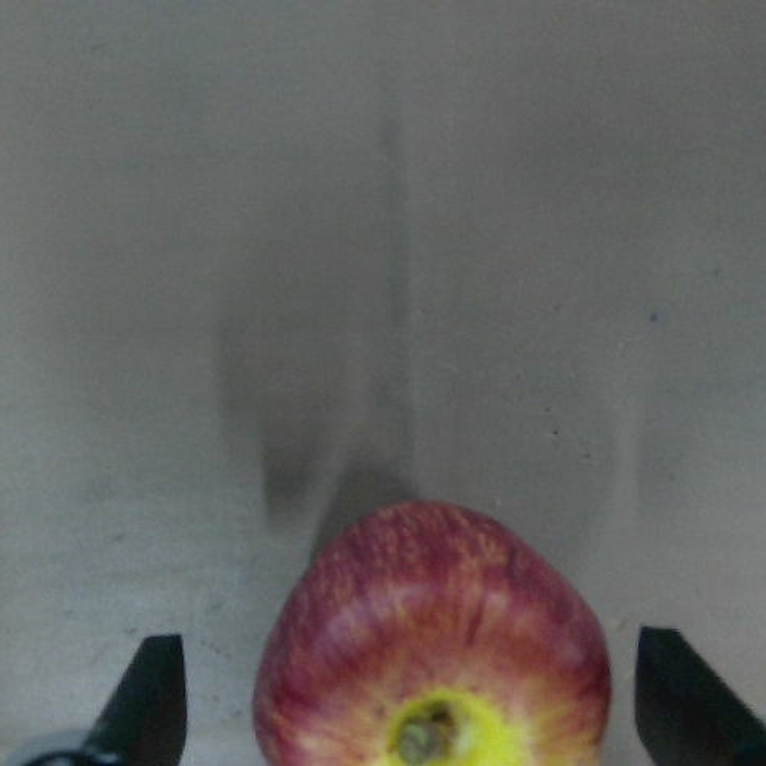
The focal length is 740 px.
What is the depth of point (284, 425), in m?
0.18
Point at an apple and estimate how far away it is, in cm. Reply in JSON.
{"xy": [431, 642], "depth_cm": 11.9}
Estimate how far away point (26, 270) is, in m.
0.17
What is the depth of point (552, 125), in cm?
17.4
